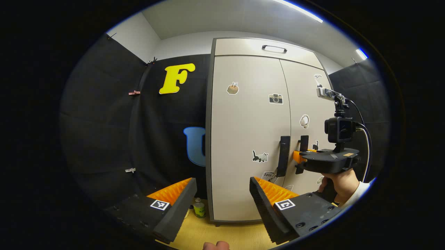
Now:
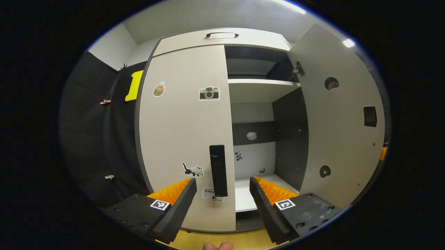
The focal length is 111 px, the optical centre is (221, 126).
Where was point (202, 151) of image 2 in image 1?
[269, 142]
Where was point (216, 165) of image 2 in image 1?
[283, 150]
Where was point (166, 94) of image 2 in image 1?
[240, 94]
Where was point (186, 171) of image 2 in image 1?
[254, 158]
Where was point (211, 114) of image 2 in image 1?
[278, 114]
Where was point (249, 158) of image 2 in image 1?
hidden
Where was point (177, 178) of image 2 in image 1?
[243, 166]
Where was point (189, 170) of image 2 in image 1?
[257, 157]
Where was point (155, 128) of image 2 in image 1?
[231, 122]
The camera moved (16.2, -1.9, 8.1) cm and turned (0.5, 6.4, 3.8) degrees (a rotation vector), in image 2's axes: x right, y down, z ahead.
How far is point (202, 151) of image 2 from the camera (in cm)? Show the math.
Same point in image 1: (269, 142)
Lens distortion: too large to triangulate
Depth ≈ 25.3 cm
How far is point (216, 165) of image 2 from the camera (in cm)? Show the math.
Same point in image 1: (283, 150)
Lens distortion: too large to triangulate
Depth ≈ 21.4 cm
